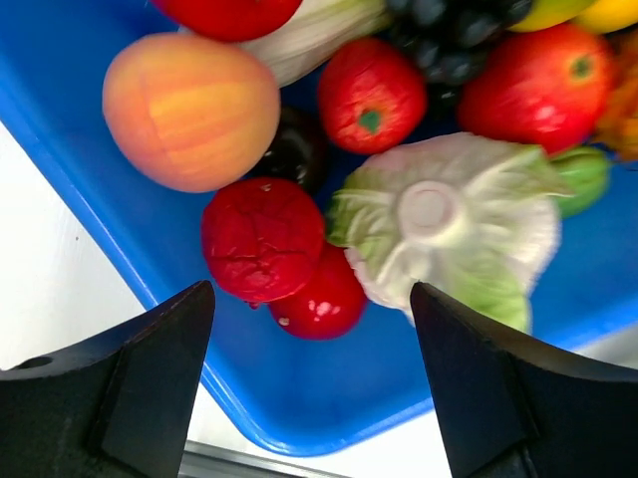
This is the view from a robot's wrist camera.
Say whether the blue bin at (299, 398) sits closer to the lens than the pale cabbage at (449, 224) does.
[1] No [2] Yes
1
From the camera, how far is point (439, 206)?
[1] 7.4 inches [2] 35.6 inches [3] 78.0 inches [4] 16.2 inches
1
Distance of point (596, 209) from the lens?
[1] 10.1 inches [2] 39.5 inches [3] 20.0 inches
1
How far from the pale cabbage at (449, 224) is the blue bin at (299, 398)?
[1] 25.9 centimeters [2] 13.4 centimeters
2
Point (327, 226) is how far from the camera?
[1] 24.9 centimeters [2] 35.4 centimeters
1
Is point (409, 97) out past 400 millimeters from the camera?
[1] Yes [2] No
2
